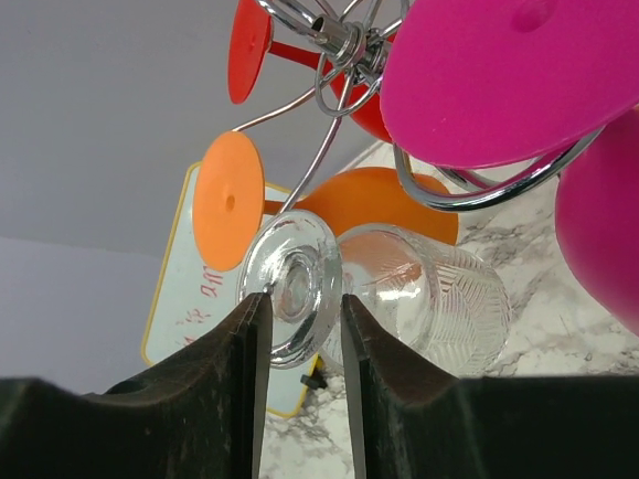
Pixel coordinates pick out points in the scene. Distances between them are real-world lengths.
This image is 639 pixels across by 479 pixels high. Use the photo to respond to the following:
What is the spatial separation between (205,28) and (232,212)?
34.5 cm

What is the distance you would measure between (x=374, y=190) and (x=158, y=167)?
53.3cm

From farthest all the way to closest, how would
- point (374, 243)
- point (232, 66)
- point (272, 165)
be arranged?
point (272, 165) > point (232, 66) > point (374, 243)

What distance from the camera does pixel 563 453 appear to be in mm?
30

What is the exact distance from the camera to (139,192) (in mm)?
771

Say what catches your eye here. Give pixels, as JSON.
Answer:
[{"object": "wine glass", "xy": [428, 293]}]

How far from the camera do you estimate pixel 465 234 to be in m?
0.513

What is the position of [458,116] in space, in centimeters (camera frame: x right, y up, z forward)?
(2.9, 2.5, 8.9)

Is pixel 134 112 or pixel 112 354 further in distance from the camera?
pixel 112 354

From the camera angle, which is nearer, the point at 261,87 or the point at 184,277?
the point at 261,87

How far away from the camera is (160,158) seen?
2.252 feet

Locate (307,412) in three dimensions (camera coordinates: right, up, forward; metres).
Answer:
(-0.020, -0.284, 0.705)

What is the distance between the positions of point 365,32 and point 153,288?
0.944 metres

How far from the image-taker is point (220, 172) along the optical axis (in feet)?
0.790

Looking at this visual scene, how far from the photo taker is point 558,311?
40.4 centimetres

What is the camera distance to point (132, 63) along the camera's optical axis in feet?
1.689

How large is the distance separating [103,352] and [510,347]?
800 mm

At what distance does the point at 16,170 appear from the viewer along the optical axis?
0.670 meters
